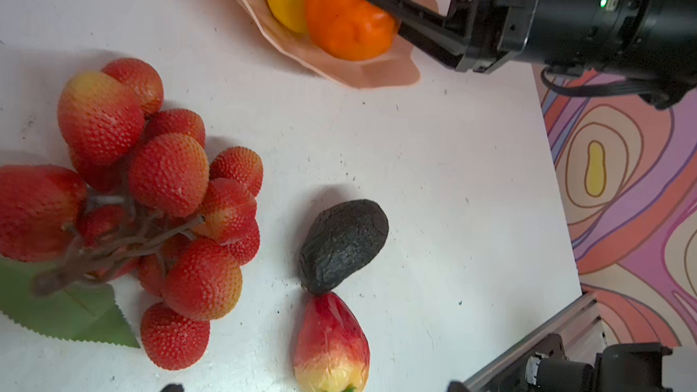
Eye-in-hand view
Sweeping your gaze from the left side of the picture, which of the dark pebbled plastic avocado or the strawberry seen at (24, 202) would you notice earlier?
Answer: the strawberry
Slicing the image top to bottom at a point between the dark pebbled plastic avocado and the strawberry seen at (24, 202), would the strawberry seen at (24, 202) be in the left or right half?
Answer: left
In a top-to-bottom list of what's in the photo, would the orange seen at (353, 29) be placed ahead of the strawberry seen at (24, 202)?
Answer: yes
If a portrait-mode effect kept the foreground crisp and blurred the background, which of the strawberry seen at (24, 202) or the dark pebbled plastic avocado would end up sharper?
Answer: the strawberry
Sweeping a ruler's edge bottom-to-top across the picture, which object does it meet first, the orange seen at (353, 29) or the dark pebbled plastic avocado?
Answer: the dark pebbled plastic avocado
